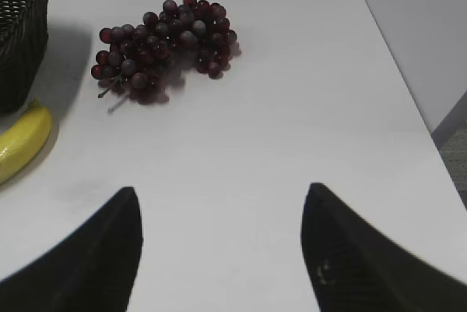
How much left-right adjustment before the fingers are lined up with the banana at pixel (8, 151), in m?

0.195 metres to the left

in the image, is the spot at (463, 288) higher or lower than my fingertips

lower

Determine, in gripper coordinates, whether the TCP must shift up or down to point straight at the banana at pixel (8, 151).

down

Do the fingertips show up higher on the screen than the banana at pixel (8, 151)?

no

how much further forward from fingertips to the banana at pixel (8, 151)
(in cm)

~22.4 centimetres

